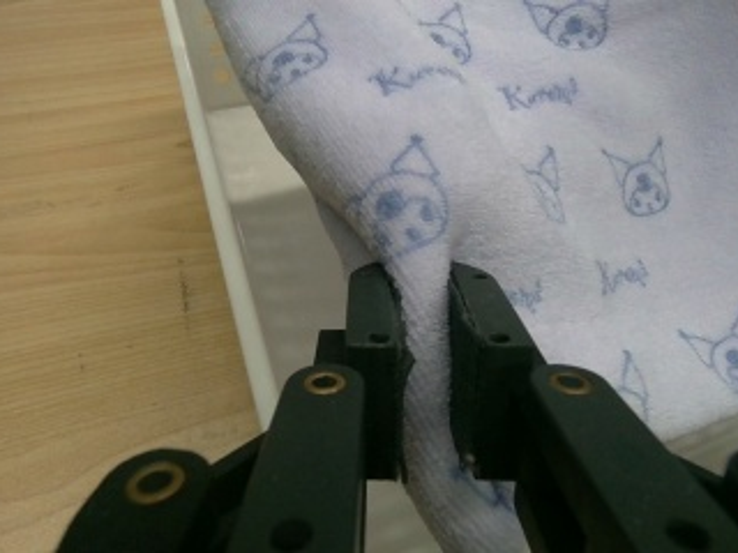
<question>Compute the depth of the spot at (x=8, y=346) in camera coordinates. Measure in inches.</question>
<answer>Depth: 8.0 in.</answer>
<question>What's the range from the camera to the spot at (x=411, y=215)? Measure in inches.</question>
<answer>Close to 4.0 in.</answer>
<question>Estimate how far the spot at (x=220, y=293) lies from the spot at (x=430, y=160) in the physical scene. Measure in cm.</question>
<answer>Best guess: 14.6 cm.</answer>
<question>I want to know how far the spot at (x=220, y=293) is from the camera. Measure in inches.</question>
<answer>Approximately 8.9 in.</answer>
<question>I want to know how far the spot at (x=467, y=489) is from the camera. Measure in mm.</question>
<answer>Approximately 91 mm.</answer>
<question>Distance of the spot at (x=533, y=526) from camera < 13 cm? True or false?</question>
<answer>True.</answer>
